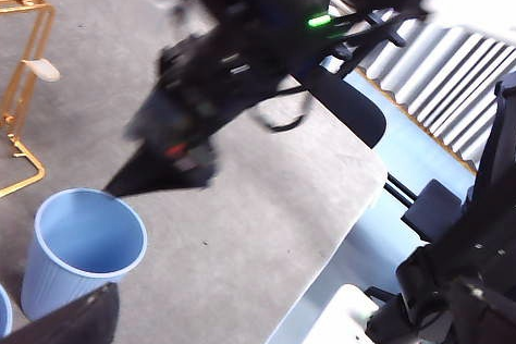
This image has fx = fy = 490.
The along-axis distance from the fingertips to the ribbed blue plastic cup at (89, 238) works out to 27.5cm.
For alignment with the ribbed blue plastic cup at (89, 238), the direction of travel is left.
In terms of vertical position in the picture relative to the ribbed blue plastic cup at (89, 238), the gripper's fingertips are further down.
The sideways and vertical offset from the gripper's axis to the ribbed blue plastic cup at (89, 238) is 17.0cm left and 11.3cm down.
